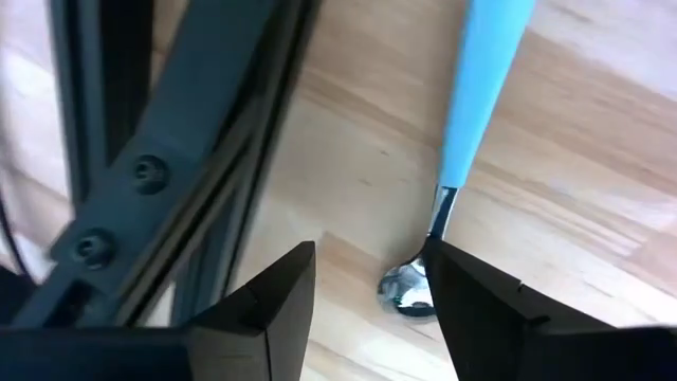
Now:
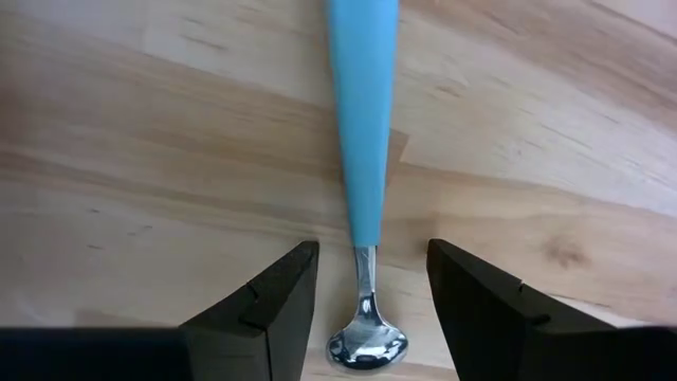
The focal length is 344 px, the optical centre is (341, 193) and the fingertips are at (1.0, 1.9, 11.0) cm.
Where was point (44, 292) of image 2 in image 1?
[309, 208]
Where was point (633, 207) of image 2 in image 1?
out of view
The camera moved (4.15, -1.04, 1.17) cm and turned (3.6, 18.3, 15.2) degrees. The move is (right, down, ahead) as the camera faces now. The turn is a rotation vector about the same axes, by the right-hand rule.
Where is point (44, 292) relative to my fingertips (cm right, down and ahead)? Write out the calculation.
In image 1: (309, 208)
Lens distortion: small
With the camera's turn undone = (309, 208) rotated by (-3.6, -18.3, -15.2) degrees = (200, 256)
Disparity in x = 200 - 44 = 156 px
Pixels from centre = 200 - 341 = -141 px
Depth = (focal length × move right - pixels from centre × move ahead) / disparity = (344 × 4.15 - (-141) × 1.17) / 156 = (1427.6 - (-164.97)) / 156 = 1592.57 / 156 = 10.2 cm
Right of the camera = (x - centre x) × depth / focal length = (44 - 341) × 10.2 / 344 = -8.8 cm
Down from the camera = (y - centre y) × depth / focal length = (292 - 193) × 10.2 / 344 = 2.9 cm
Offset = (right, down, depth) - fingertips = (-8.8, 2.9, 10.2) - (1.0, 1.9, 11.0) = (-9.8, 1.0, -0.8) cm
Between the fingers? no
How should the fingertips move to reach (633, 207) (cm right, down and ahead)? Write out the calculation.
In image 1: out of view, so can't triangulate
Depth by eye ≈ 10.5 cm
Right of the camera = (x - centre x) × depth / focal length = (633 - 341) × 10.5 / 344 = 8.9 cm
Down from the camera = (y - centre y) × depth / focal length = (207 - 193) × 10.5 / 344 = 0.4 cm
Offset = (right, down, depth) - fingertips = (8.9, 0.4, 10.5) - (1.0, 1.9, 11.0) = (7.9, -1.5, -0.5) cm
Between the fingers? no
